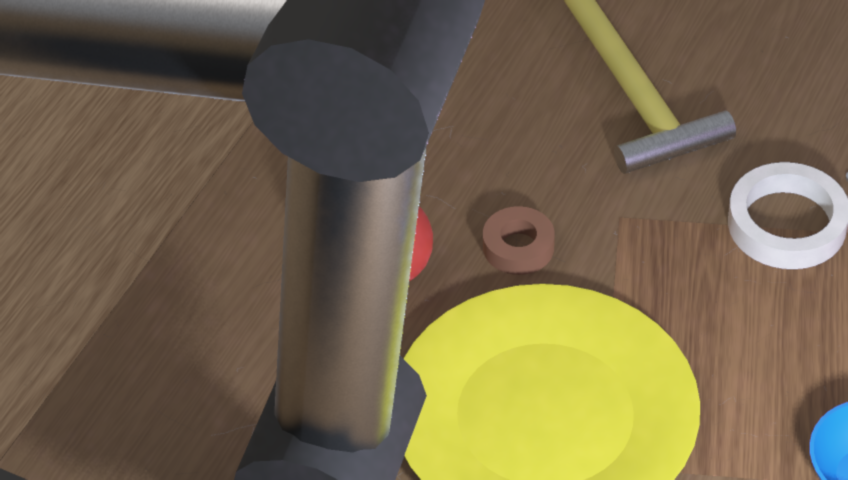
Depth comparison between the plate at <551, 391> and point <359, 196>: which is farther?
The more distant is the plate at <551, 391>.

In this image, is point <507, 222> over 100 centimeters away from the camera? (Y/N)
Y

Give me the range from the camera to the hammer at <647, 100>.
It's about 195 centimeters away.

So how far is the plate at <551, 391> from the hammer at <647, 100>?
Around 33 centimeters, point to point.

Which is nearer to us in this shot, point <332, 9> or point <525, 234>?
Point <332, 9>, I think.

